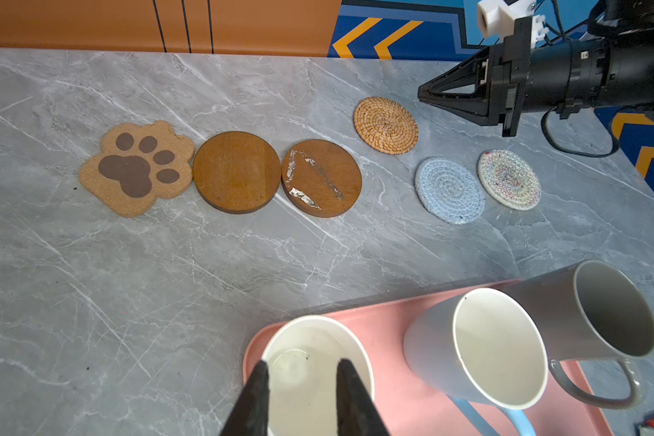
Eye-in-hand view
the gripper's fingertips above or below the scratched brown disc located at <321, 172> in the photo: below
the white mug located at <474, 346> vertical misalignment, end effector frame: 156 millimeters down
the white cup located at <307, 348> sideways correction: 6 millimeters to the right
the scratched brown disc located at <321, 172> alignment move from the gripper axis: 28 millimeters to the right and 42 millimeters down
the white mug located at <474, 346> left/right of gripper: right
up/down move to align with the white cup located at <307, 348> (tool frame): 151 millimeters down
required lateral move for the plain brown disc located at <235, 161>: left
